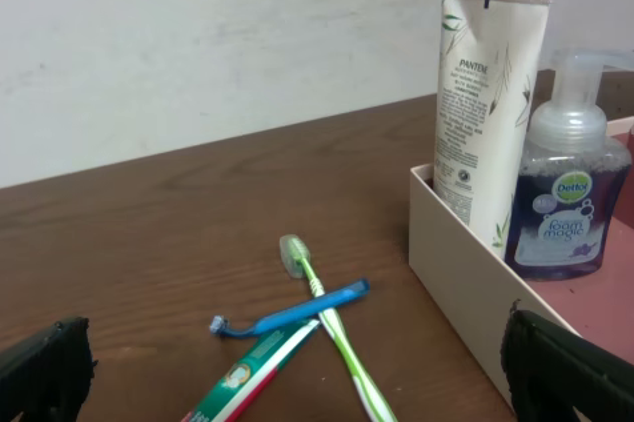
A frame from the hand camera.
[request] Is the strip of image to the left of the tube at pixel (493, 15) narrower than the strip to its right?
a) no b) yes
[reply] a
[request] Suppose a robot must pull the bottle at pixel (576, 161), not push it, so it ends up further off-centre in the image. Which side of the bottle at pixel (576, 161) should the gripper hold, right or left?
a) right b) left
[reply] a
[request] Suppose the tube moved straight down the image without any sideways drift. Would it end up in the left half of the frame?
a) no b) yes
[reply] a
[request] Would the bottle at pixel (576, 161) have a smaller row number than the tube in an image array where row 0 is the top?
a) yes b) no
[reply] b
